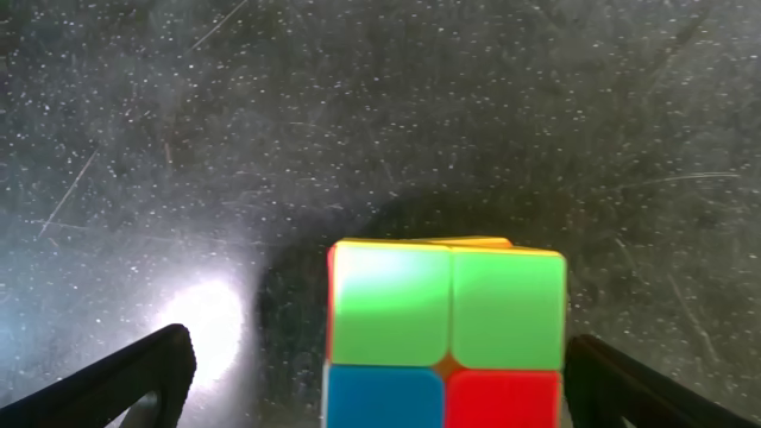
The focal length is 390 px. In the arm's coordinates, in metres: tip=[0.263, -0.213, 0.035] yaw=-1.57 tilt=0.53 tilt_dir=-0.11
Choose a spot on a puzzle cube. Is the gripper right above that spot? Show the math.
Puzzle cube: pixel (446, 314)
Spot straight below the gripper: (379, 337)
Error right in the image ≈ 0.012 m
Error up in the image ≈ 0.011 m
Image right, in the arm's axes = (cos(yaw), sin(yaw)) = (cos(-1.57), sin(-1.57)) = (0.001, -1.000)
Image up, in the arm's axes = (-sin(yaw), cos(yaw)) = (1.000, 0.001)
Move = error right · image right + error up · image up = 0.012 · (0.001, -1.000) + 0.011 · (1.000, 0.001) = (0.011, -0.012) m
Goal = tip + move = (0.263, -0.213) + (0.011, -0.012) = (0.274, -0.225) m
Distance to move = √(0.011² + (-0.012)²) = 0.016 m
Lined up (within 0.02 m)? 0.016 < 0.02, so yes
